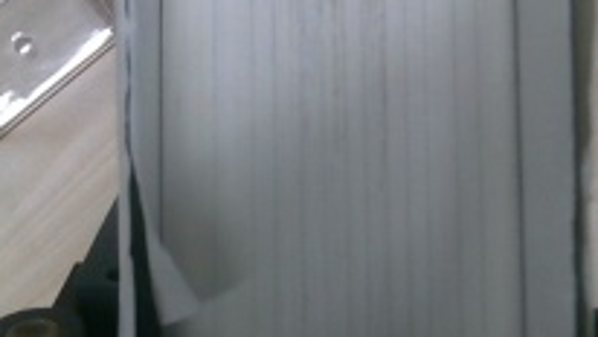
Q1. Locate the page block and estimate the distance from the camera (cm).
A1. (343, 129), 7.0 centimetres

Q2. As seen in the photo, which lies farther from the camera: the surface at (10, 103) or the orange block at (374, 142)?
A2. No orange block in this image

